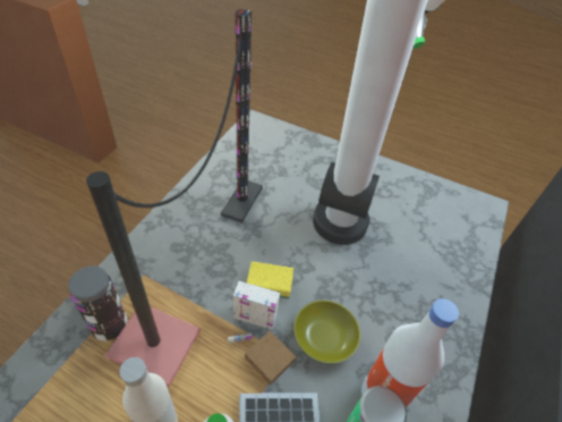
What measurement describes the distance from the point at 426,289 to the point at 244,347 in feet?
1.292

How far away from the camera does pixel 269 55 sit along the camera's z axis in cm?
268.3

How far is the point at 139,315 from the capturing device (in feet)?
2.194

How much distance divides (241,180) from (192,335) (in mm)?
346

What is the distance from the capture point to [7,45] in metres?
1.651

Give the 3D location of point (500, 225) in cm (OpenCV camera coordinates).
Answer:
(51.7, 3.3, 103.1)

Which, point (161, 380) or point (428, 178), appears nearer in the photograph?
point (161, 380)

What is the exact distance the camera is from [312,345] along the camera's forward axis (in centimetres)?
79.5

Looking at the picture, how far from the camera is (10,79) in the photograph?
1807 millimetres

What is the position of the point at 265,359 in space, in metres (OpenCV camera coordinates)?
(-0.027, 0.258, 0.753)

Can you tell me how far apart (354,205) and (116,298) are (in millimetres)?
482

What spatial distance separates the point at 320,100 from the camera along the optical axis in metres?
2.391

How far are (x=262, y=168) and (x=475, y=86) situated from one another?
2.019 meters

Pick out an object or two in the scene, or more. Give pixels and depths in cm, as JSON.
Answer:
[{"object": "jar", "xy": [98, 302], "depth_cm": 67.6}, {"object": "can", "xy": [375, 420], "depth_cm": 60.7}, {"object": "bottle", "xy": [414, 353], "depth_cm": 57.6}, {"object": "bowl", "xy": [328, 331], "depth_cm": 81.5}]

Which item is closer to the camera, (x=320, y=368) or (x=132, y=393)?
(x=132, y=393)

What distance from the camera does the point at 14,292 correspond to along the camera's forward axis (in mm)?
1490

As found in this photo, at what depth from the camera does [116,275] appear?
865 mm

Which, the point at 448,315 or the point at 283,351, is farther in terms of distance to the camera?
the point at 283,351
